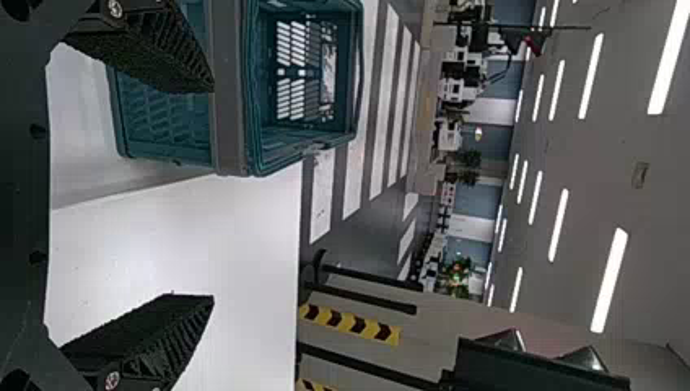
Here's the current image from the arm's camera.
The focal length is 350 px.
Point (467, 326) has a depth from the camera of 2.7 metres.
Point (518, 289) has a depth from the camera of 8.1 metres.
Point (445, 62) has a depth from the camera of 8.6 metres.
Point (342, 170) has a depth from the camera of 3.3 metres.
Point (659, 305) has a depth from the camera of 2.8 metres.
